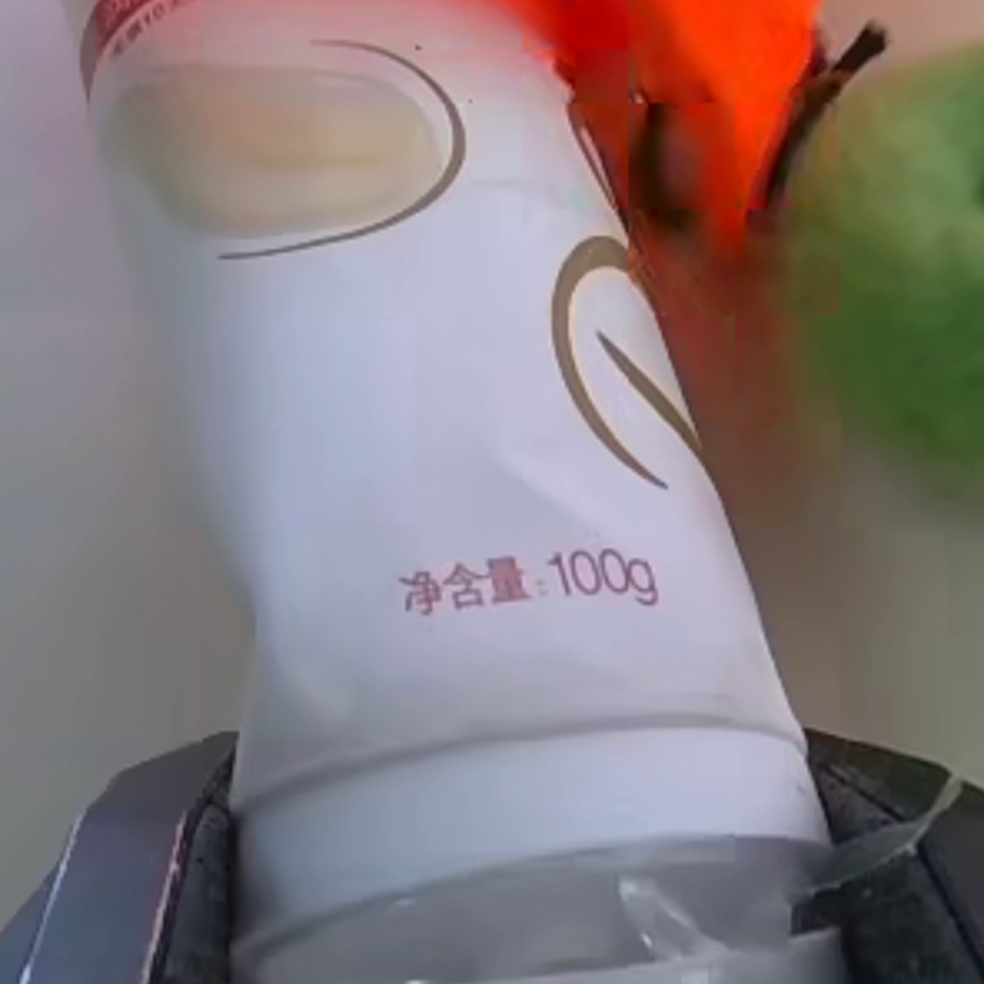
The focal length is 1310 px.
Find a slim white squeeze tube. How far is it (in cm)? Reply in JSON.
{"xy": [530, 812], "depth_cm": 7.4}
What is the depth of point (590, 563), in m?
0.082
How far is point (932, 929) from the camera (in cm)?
6.9
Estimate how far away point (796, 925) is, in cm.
7.6
